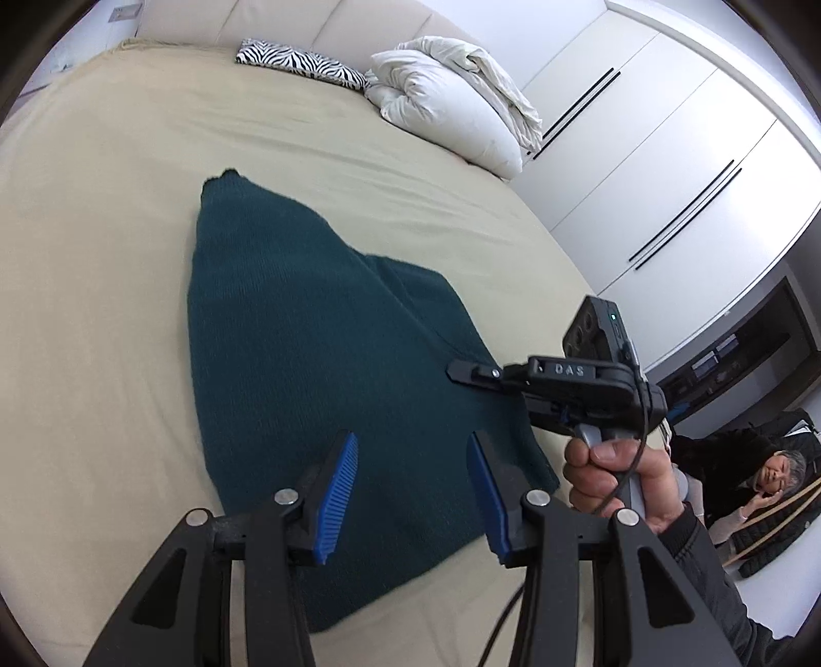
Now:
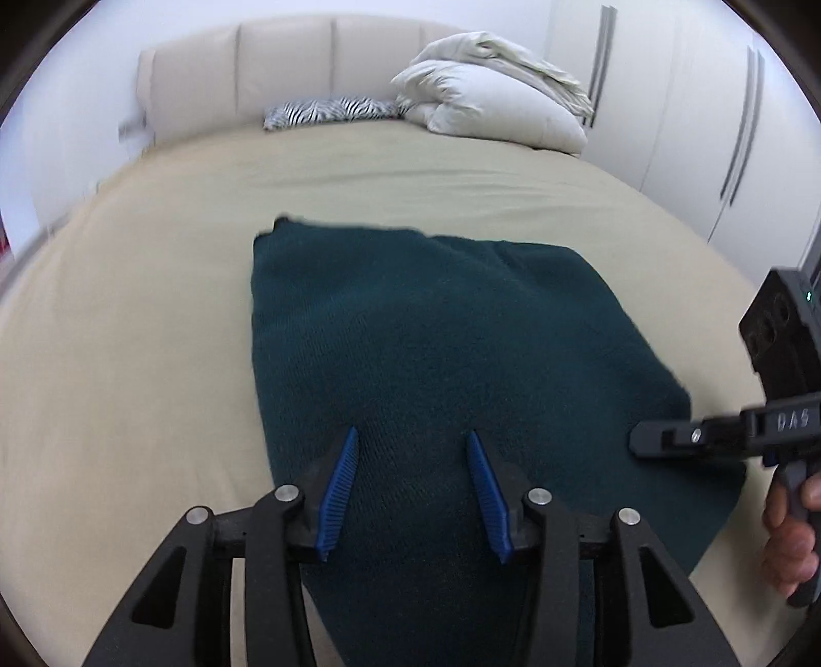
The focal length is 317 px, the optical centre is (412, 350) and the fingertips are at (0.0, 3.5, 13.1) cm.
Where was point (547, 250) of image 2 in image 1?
[423, 274]
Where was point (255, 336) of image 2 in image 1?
[194, 280]
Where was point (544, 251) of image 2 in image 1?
[420, 274]
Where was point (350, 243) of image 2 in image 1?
[281, 209]
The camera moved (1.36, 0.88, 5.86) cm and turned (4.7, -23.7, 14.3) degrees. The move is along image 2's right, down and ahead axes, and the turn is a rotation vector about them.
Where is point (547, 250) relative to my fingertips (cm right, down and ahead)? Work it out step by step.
Same point in image 1: (423, 274)
Lens distortion: too large to triangulate
Estimated depth ≈ 25.0 cm
Right of the camera ≈ 11.8 cm
Down from the camera ≈ -8.8 cm
Offset = (right, down, depth) - fingertips = (11.8, -8.8, 25.0) - (0.0, 3.5, 13.1) = (11.8, -12.3, 11.9) cm
Between the fingers? no
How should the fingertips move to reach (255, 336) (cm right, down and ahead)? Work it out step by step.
Same point in image 1: (194, 280)
Lens distortion: too large to triangulate
Estimated depth ≈ 16.8 cm
Right of the camera ≈ -9.1 cm
Down from the camera ≈ -0.8 cm
Offset = (right, down, depth) - fingertips = (-9.1, -0.8, 16.8) - (0.0, 3.5, 13.1) = (-9.1, -4.3, 3.7) cm
Between the fingers? no
